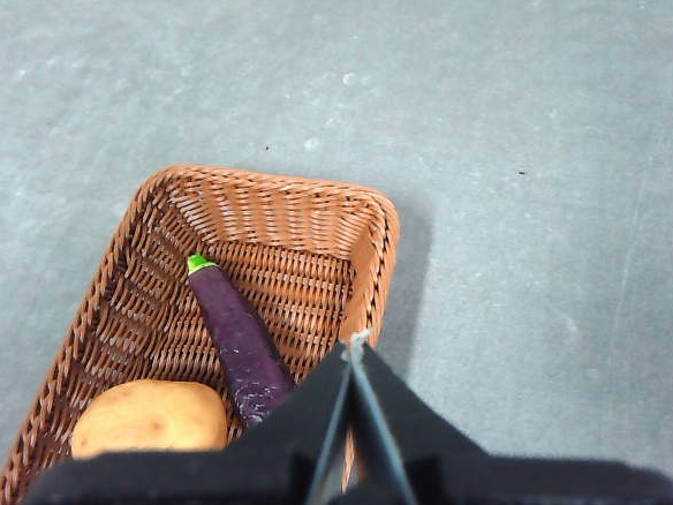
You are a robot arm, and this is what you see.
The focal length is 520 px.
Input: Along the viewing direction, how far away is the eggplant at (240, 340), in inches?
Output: 13
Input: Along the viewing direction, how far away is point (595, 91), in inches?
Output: 18
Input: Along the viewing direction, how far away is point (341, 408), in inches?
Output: 4
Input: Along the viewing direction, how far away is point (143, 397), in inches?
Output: 12
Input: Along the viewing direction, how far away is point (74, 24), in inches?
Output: 23
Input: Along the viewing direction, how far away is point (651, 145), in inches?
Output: 17
